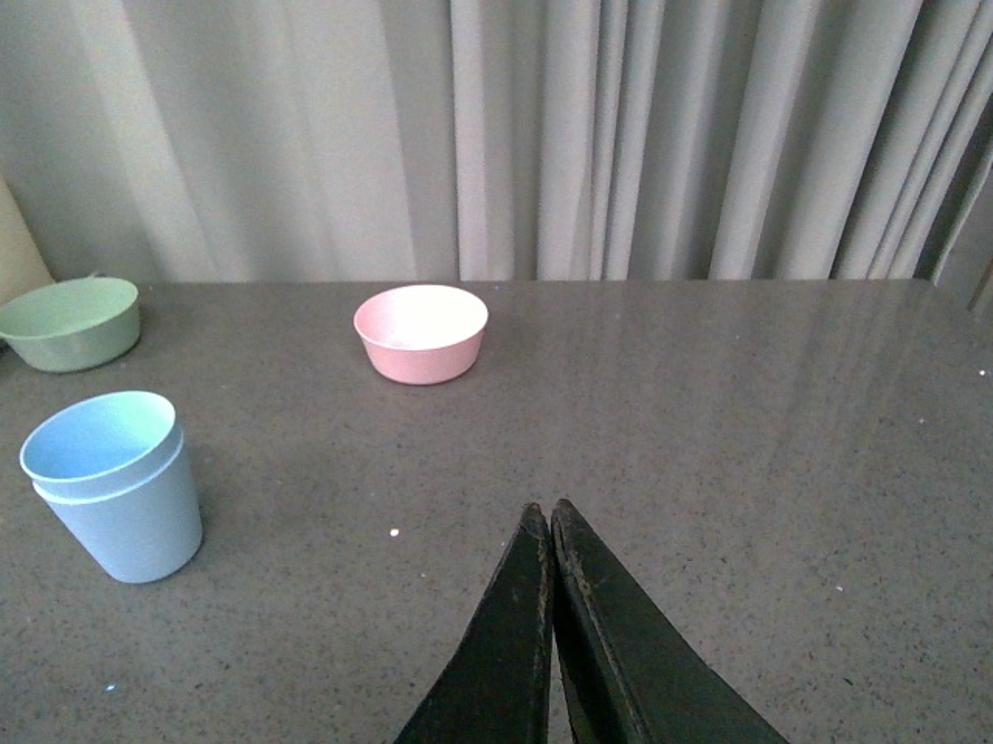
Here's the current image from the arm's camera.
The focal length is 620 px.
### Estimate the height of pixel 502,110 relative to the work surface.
It's 7.5 in up.

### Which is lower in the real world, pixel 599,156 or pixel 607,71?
It's pixel 599,156.

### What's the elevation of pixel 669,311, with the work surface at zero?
Its height is 0.0 in.

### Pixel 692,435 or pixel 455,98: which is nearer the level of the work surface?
Pixel 692,435 is lower.

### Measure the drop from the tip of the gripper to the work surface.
The drop is 9.0 in.

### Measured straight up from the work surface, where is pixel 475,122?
Its height is 7.1 in.

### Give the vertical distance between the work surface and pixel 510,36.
Its height is 10.0 in.

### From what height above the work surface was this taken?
The camera is at 11.9 in.

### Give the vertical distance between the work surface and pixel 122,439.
It's 2.7 in up.

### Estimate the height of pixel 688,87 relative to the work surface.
Its height is 8.2 in.

